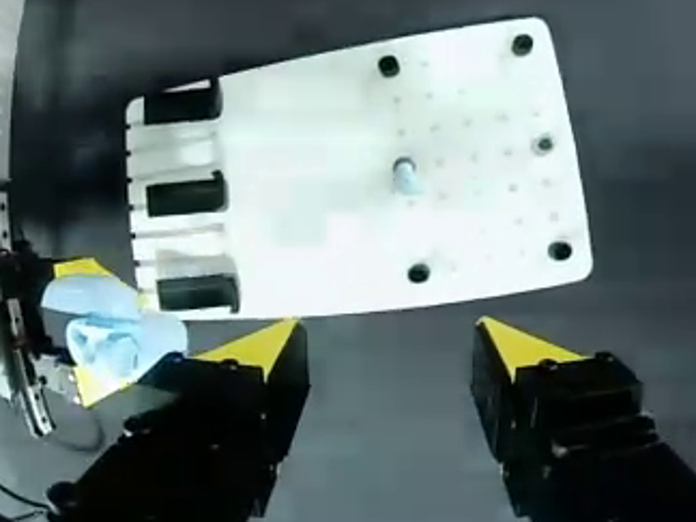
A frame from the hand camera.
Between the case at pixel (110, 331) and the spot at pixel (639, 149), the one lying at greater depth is the spot at pixel (639, 149).
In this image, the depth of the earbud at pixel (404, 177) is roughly 24.8 centimeters.
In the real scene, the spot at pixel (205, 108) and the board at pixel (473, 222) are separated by 17.7 centimeters, point to point.
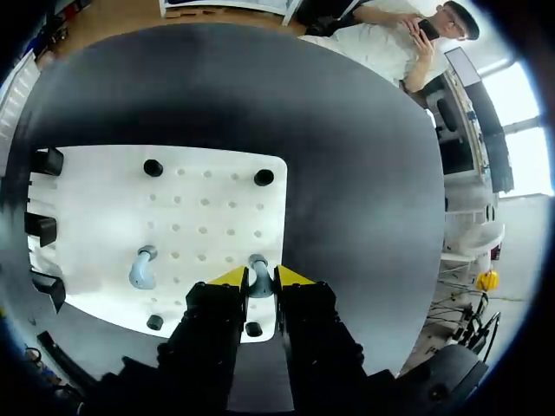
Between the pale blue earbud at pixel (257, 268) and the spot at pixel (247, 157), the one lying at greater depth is the spot at pixel (247, 157).
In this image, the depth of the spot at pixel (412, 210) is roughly 20.2 centimeters.
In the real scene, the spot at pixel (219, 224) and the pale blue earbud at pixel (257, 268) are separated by 4.4 centimeters, point to point.
